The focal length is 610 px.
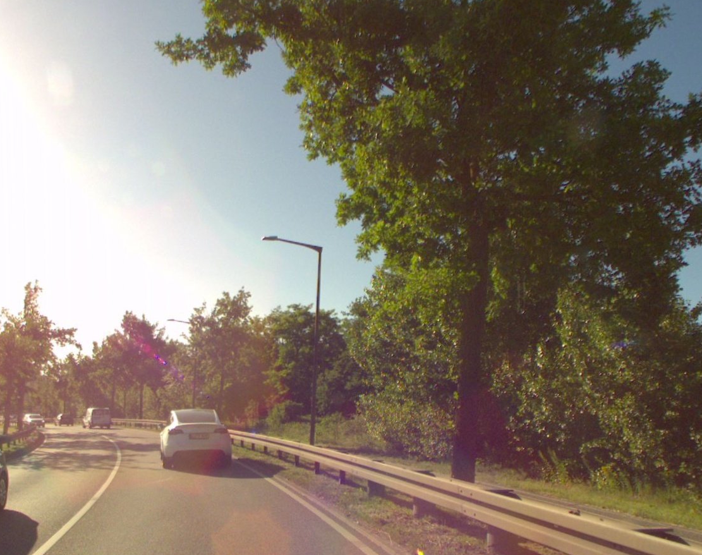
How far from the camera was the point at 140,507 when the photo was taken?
8.73 m

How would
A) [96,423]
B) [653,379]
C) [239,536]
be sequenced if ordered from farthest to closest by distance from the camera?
[96,423]
[653,379]
[239,536]

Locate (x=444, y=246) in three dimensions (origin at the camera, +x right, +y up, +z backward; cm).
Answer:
(116, 36, -904)

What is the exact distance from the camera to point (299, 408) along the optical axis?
49064 mm

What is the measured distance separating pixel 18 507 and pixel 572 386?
39.9 feet

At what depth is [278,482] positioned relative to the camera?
1203 centimetres

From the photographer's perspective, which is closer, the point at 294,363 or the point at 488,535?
the point at 488,535

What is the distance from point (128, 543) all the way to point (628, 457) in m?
10.9

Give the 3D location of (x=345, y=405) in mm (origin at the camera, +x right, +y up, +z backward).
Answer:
(-566, -9084, -44875)

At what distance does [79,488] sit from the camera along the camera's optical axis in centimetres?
1112

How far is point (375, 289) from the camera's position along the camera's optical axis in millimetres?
22430

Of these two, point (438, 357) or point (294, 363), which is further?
point (294, 363)

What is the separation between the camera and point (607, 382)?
568 inches

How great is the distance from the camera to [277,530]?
284 inches

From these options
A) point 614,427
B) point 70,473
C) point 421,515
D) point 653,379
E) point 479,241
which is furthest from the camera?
point 653,379

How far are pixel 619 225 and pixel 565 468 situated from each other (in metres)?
9.90

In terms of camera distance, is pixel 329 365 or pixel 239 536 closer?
pixel 239 536

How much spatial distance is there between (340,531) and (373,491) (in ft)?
8.31

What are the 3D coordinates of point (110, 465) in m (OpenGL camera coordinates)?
(-6.96, -5.24, -16.28)

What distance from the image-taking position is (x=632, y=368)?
13.5m

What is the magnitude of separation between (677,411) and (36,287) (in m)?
37.0

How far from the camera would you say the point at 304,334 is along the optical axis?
56593mm

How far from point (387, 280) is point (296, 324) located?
122 feet
